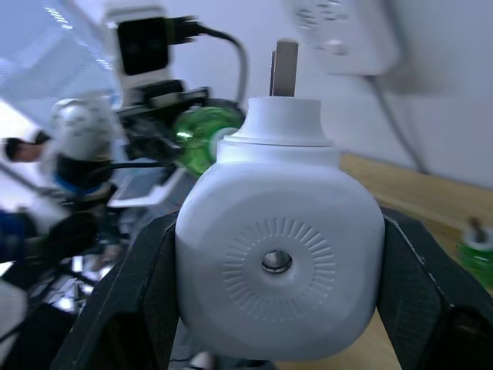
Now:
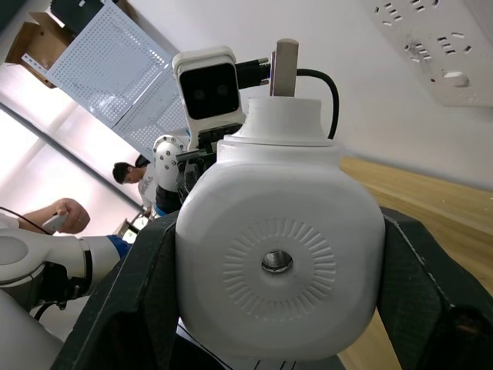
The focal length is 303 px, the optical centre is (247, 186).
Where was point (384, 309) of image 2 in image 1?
on the gripper
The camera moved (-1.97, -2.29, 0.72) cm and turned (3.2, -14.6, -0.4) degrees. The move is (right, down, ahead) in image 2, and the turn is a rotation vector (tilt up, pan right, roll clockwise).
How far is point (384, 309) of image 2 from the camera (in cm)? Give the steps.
Same point in image 1: it moves with the camera, so can't triangulate
Depth by eye ≈ 8.2 cm
